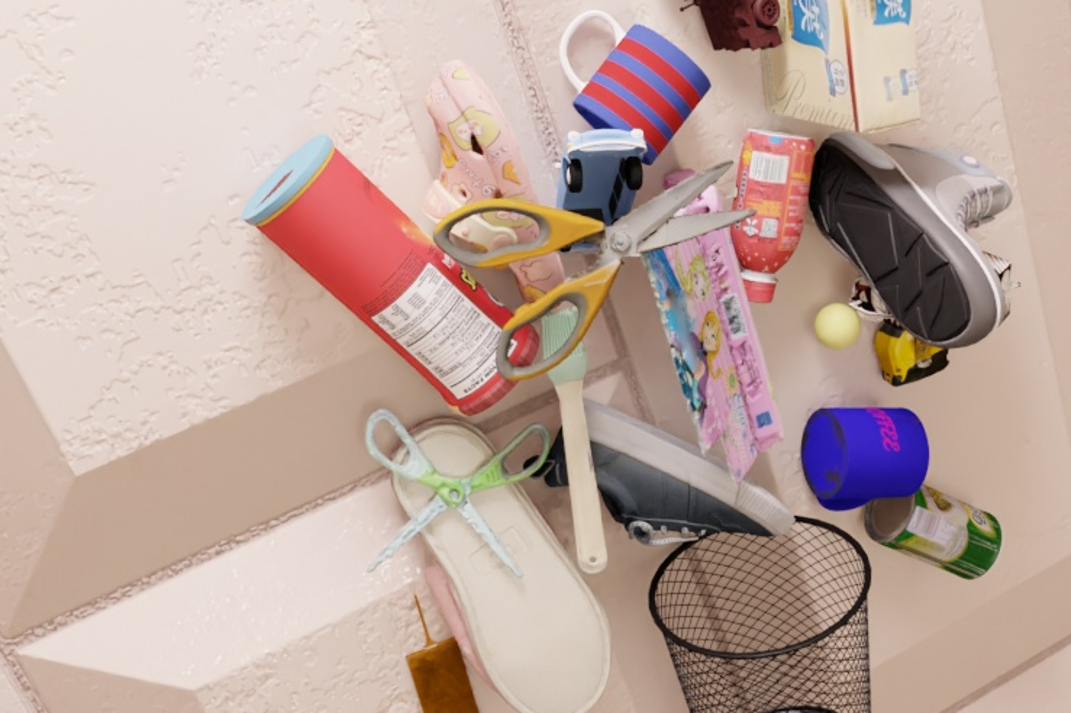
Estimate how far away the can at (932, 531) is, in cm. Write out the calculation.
Edges: (864, 505), (996, 559)
Real size parallel to the image plane ≈ 13.2 cm
Size in the image = √((996 - 864)² + (559 - 505)²) = 143 px
Focal length ≈ 1330 px
Distance from the camera = focal length × real size / size in the image = 1330 × 13.2 / 143 = 122.8 cm
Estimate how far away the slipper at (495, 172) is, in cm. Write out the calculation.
Edges: (440, 67), (528, 302)
Real size parallel to the image plane ≈ 18.2 cm
Size in the image = √((528 - 440)² + (302 - 67)²) = 251 px
Distance from the camera = focal length × real size / size in the image = 1330 × 18.2 / 251 = 96.4 cm
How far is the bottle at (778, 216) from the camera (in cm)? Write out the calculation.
Edges: (780, 132), (755, 302)
Real size parallel to the image plane ≈ 13.9 cm
Size in the image = √((780 - 755)² + (302 - 132)²) = 172 px
Distance from the camera = focal length × real size / size in the image = 1330 × 13.9 / 172 = 107.5 cm
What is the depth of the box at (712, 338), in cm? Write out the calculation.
Edges: (678, 244), (747, 475)
Real size parallel to the image plane ≈ 18.8 cm
Size in the image = √((747 - 678)² + (475 - 244)²) = 241 px
Distance from the camera = focal length × real size / size in the image = 1330 × 18.8 / 241 = 103.8 cm
